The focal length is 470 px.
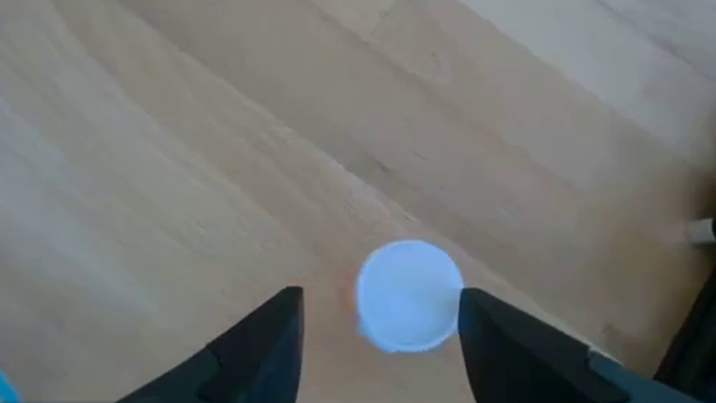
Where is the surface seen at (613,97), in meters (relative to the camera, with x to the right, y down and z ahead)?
(0.122, -0.049, 0.227)

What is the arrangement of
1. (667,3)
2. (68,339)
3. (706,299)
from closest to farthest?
1. (68,339)
2. (706,299)
3. (667,3)

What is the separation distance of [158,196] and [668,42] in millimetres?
245

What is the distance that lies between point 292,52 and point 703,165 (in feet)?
0.666

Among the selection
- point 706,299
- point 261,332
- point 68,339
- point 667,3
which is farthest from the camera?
point 667,3

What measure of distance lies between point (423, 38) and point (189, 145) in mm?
127

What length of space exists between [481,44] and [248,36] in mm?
112

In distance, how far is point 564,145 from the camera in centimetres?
22.3

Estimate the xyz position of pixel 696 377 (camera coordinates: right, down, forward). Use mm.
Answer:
(136, 71, 188)

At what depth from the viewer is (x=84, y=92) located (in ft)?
0.548

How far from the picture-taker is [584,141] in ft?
0.733

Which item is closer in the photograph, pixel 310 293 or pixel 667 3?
pixel 310 293

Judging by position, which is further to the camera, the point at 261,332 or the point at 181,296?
the point at 181,296

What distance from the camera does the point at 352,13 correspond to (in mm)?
231

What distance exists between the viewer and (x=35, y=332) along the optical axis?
5.87 inches

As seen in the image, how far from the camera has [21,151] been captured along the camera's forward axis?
0.160 meters

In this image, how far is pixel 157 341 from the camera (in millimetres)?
152

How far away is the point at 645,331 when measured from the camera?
0.685 ft

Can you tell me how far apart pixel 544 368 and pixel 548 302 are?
5.85 inches

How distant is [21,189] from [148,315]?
64mm

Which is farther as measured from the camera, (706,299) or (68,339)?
(706,299)

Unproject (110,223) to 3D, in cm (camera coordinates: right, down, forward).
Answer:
(-8.6, 0.8, 15.8)

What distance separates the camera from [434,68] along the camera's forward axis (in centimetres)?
22.7
